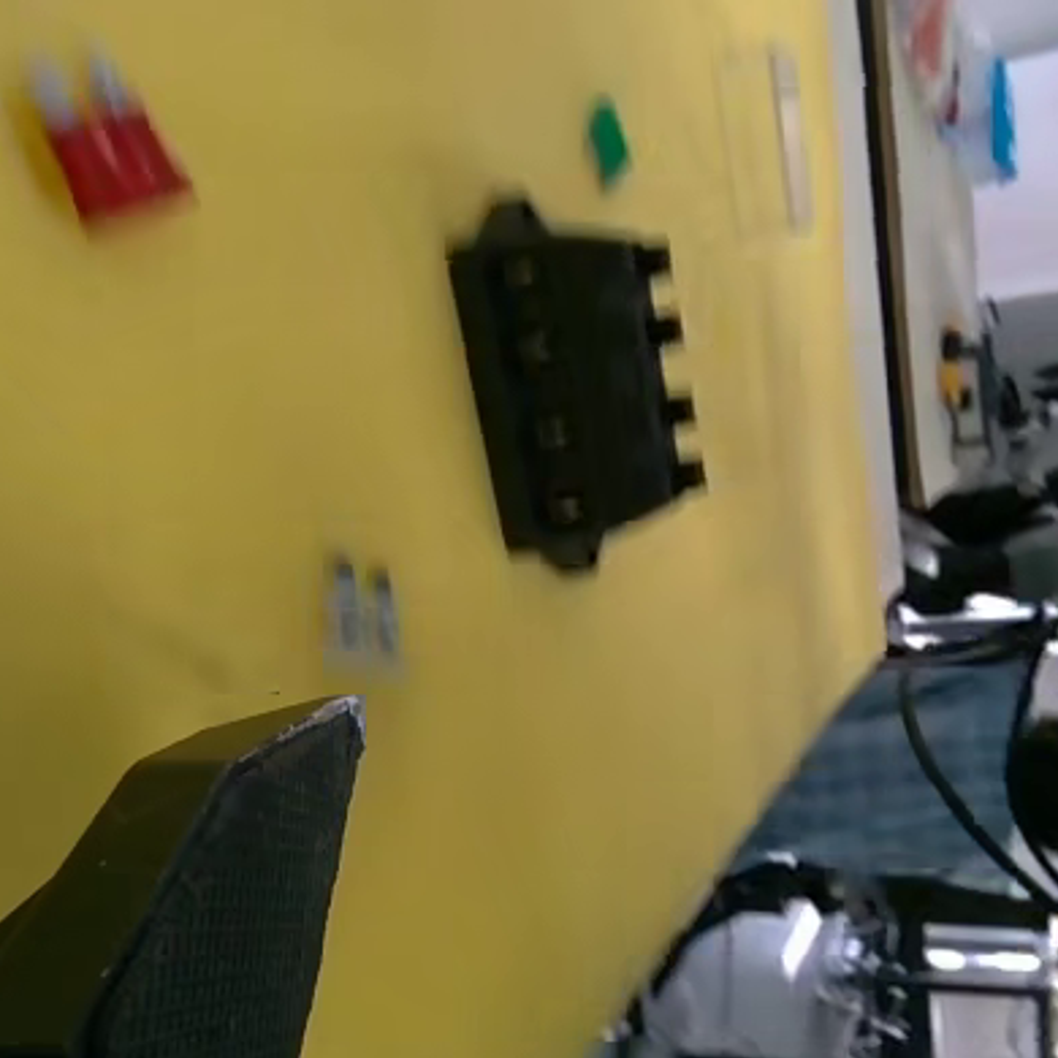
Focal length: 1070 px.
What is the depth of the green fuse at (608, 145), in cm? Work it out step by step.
Real size ≈ 1.9 cm
Opposite edges: (597, 102), (618, 178)
Size in the image = √((618 − 597)² + (178 − 102)²) = 79 px
Depth = focal length × real size / size in the image = 1070 × 1.9 / 79 = 25.7 cm
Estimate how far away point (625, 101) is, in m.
0.28
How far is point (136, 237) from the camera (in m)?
0.13
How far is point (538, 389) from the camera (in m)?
0.21
